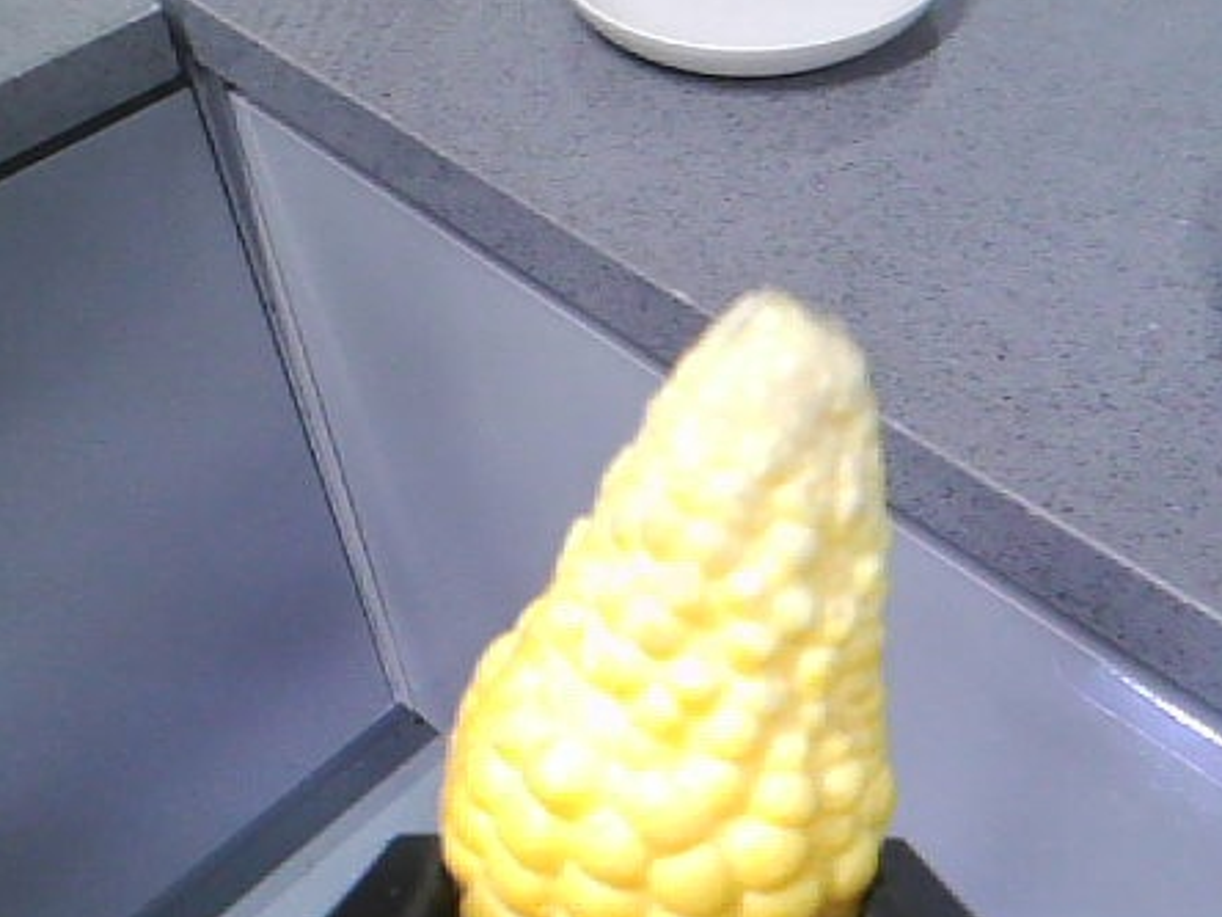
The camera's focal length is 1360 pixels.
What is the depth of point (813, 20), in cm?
68.7
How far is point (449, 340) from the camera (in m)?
0.78
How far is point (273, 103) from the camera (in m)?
0.74
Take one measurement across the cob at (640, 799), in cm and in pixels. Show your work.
Actual span ≈ 3.5 cm
Opposite edges: (447, 784), (886, 819)
Span in the image = √((886 - 447)² + (819 - 784)²) = 440 px
